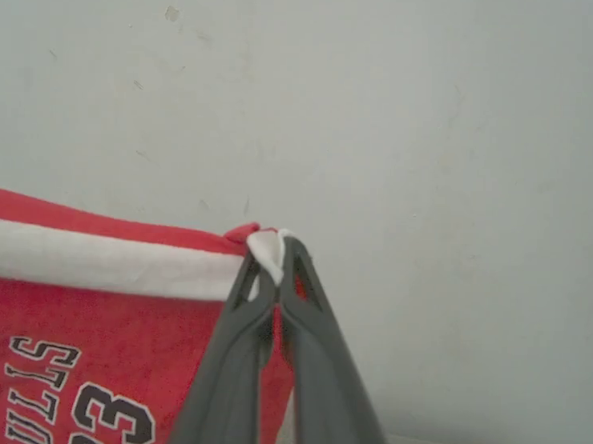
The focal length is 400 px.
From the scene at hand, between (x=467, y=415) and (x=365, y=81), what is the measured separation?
54.4 cm

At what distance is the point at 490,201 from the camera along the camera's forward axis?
1.575 ft

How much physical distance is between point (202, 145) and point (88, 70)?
0.181 meters

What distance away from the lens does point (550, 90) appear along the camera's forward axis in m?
0.413

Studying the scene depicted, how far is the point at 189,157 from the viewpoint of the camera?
52.1 centimetres

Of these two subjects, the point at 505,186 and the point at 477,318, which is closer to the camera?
the point at 505,186

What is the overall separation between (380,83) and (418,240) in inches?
8.11

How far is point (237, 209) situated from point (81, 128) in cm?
24.7

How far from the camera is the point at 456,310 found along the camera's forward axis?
22.16 inches

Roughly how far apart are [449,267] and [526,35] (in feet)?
0.938

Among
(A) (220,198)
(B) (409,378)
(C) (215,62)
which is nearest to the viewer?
(C) (215,62)

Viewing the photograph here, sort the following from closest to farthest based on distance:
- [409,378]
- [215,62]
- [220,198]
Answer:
[215,62]
[220,198]
[409,378]

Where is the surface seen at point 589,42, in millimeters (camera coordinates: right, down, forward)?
(291, -178, 388)

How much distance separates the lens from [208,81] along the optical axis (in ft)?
1.546

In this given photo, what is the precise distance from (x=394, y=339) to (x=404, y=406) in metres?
0.140

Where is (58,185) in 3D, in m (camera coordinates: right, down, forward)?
(-0.364, -0.056, 0.584)

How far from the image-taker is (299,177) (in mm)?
507

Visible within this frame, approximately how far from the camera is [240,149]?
1.651ft

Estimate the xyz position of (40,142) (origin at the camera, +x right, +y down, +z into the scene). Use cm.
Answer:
(-37.7, -11.6, 55.5)

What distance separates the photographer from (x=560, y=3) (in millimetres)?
377

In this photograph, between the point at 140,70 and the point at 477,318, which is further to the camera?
the point at 477,318

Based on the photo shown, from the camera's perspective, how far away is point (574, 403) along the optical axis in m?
0.600
